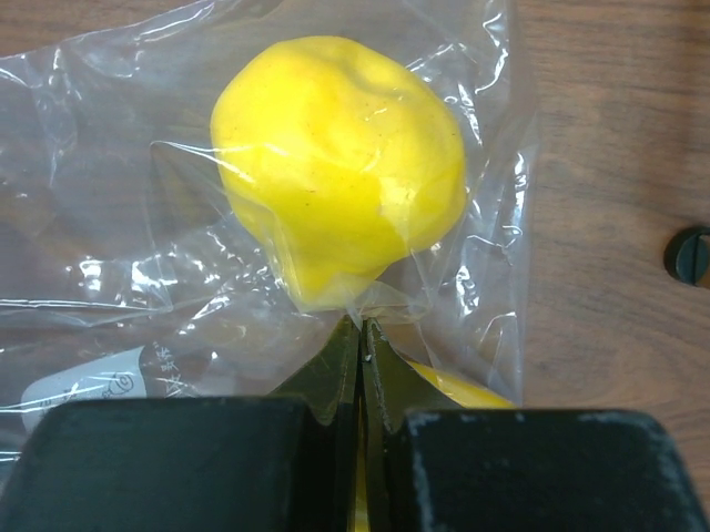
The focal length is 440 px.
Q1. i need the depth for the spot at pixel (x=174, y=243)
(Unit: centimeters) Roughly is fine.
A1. 18 centimeters from the camera.

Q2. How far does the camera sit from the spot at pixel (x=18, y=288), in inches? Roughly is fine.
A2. About 7 inches from the camera.

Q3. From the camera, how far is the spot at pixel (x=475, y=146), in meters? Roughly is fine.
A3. 0.17 meters.

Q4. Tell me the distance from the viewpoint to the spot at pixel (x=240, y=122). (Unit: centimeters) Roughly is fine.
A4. It's roughly 12 centimeters from the lens.

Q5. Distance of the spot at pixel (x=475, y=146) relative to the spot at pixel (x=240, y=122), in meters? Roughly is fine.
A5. It comes to 0.09 meters.

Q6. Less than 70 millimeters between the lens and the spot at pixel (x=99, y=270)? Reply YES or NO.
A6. NO

